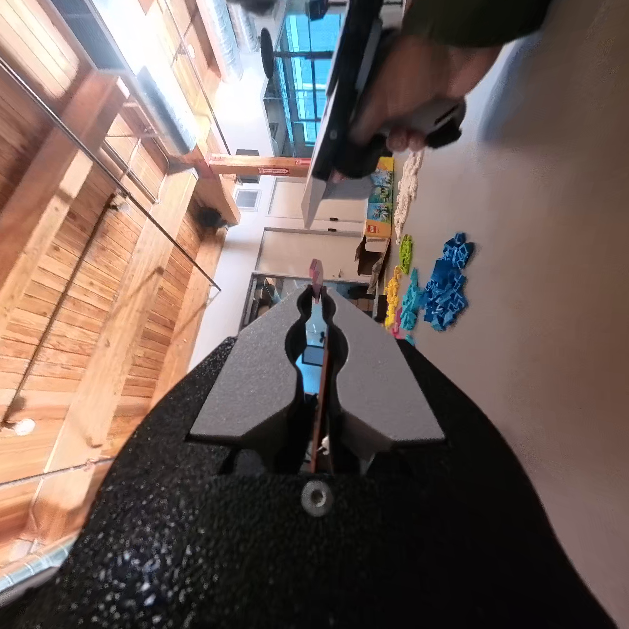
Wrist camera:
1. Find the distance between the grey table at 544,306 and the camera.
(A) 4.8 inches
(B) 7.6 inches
(A) 4.8 inches
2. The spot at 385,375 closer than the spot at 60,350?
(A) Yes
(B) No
(A) Yes
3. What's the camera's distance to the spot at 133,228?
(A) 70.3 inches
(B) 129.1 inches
(B) 129.1 inches
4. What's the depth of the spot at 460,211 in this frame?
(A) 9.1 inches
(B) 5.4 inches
(A) 9.1 inches
